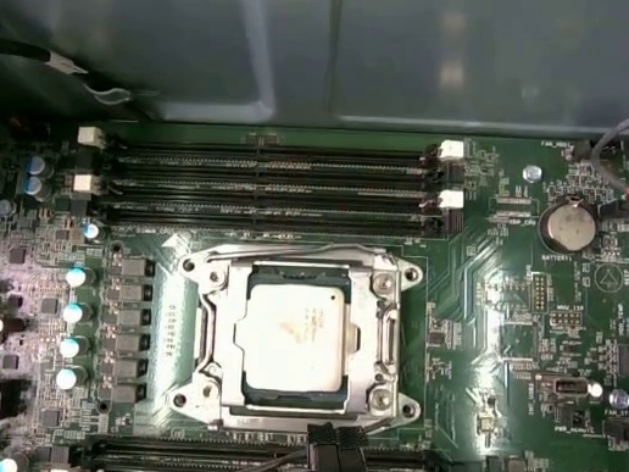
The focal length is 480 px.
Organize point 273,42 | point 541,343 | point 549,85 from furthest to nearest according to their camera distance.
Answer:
point 541,343 → point 549,85 → point 273,42

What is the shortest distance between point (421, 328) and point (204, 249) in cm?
9.8

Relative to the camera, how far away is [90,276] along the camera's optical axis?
7.86 inches

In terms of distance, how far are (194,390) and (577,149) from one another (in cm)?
19.1

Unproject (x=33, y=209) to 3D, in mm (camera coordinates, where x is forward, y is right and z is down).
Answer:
(208, -123, -12)

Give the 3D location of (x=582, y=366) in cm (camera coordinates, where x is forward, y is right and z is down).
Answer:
(20.0, 11.2, 5.5)

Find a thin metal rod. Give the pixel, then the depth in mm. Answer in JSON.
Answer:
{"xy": [260, 466], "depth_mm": 186}

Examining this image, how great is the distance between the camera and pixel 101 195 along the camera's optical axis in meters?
0.198

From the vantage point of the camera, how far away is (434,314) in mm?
202

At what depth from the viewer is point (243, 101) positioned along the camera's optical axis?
0.204 metres

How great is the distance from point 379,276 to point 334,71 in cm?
8.1

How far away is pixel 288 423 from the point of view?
19.2 cm

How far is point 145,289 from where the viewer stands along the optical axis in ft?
0.651

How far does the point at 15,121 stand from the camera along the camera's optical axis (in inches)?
7.73

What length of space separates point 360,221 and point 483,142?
6.6 cm

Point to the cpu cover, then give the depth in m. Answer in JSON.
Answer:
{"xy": [382, 325], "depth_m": 0.195}

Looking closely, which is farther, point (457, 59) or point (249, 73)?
point (249, 73)

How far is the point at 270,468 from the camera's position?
18.7cm

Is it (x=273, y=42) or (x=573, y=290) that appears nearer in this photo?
(x=273, y=42)
